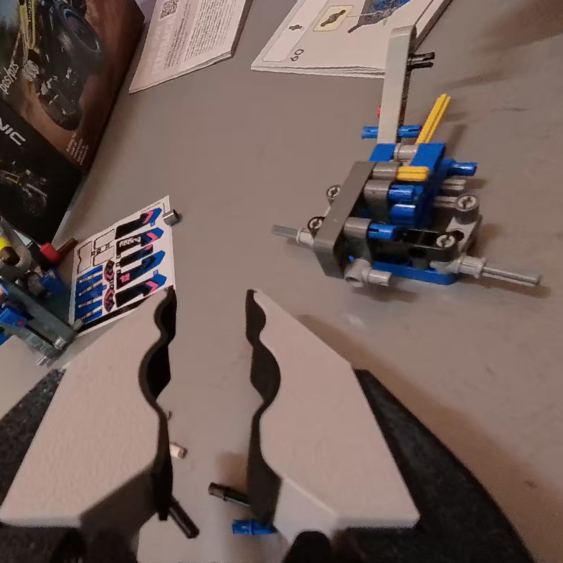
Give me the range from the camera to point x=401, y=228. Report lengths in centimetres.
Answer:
15 cm, roughly.
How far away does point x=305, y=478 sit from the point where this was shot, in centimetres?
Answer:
It's about 7 cm away.
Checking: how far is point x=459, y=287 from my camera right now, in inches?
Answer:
6 in or so.
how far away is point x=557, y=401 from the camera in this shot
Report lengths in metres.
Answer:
0.13 m from the camera.
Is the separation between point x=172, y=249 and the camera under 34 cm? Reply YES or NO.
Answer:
YES.
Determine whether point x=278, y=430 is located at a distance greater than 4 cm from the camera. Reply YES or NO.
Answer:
YES.
